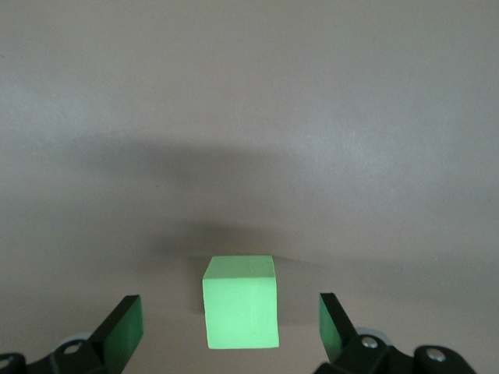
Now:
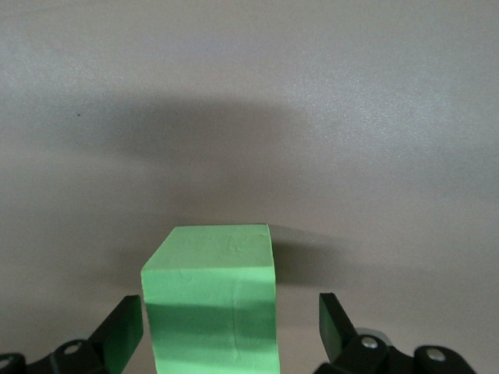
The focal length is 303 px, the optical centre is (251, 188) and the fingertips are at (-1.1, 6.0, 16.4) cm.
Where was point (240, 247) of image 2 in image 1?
[256, 268]
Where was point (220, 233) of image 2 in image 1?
[242, 260]
